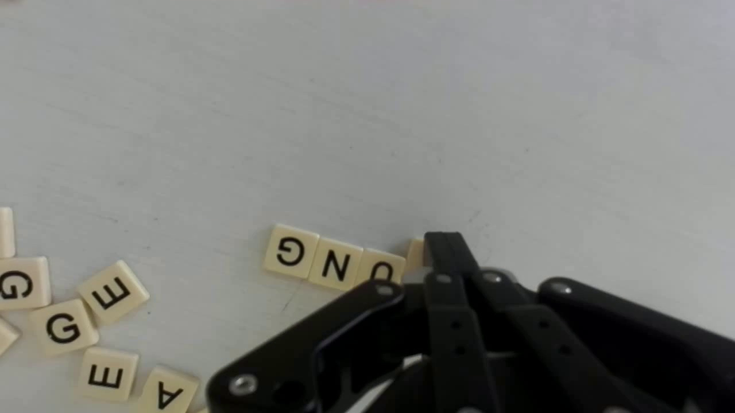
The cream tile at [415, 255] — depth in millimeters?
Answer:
Approximately 179 millimetres.
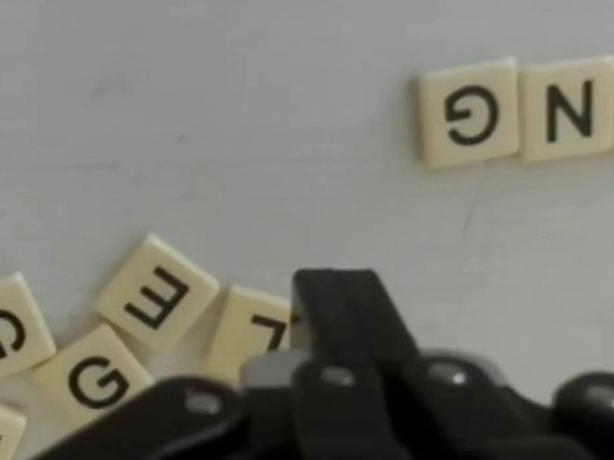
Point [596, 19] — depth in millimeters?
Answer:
Approximately 195 millimetres.
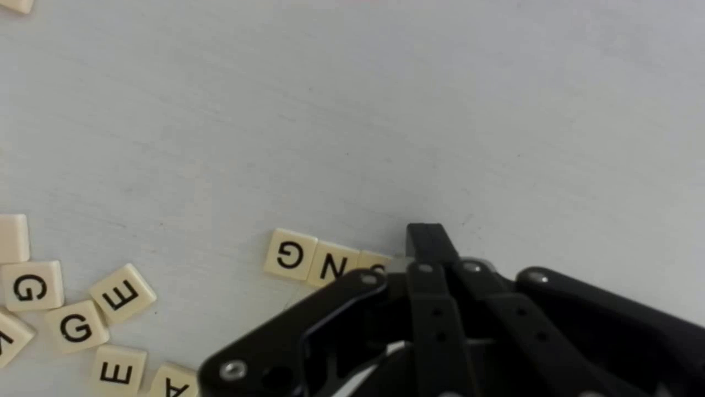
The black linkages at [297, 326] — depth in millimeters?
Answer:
Approximately 99 millimetres.
